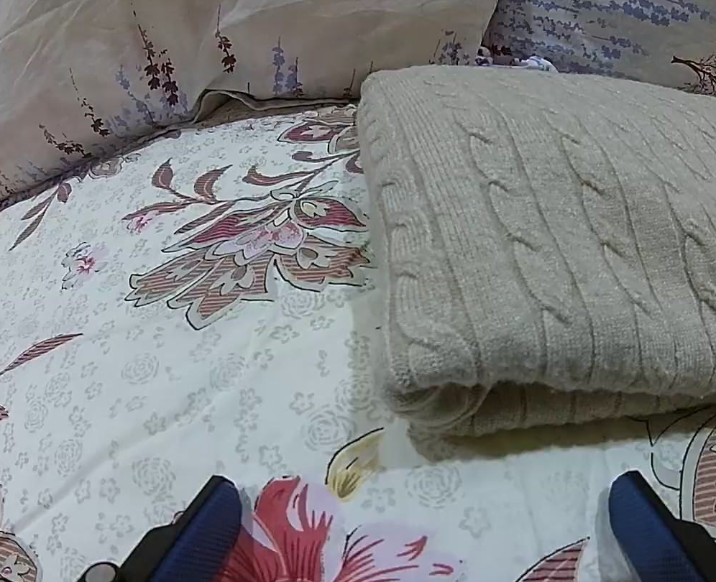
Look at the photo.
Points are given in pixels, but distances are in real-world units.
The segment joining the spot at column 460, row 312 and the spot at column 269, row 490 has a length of 6.7 centimeters.
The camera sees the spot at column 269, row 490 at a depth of 10.6 centimeters.
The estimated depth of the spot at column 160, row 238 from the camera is 20.2 centimeters.
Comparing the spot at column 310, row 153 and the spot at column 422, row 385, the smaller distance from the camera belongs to the spot at column 422, row 385.
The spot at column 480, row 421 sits 10.3 centimeters from the camera.
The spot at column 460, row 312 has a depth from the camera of 9.4 centimeters.
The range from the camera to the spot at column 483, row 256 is 10.2 centimeters.
